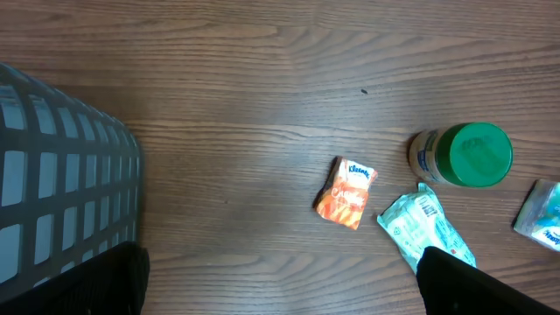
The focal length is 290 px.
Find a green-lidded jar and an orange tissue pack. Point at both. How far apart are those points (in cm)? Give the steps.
Green-lidded jar: pixel (461, 153), depth ≈ 27.7 cm
Orange tissue pack: pixel (343, 195), depth ≈ 32.6 cm
Offset in the image plane ≈ 11.6 cm
Depth offset = 32.6 − 27.7 = 4.9 cm
Distance = √(offset in the image plane² + depth offset²) = √(11.6² + 4.9²) = 12.6 cm
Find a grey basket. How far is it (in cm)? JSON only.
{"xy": [73, 157], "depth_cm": 19.3}
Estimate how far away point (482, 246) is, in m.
0.366
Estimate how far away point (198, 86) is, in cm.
34.9
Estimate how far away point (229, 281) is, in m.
0.354
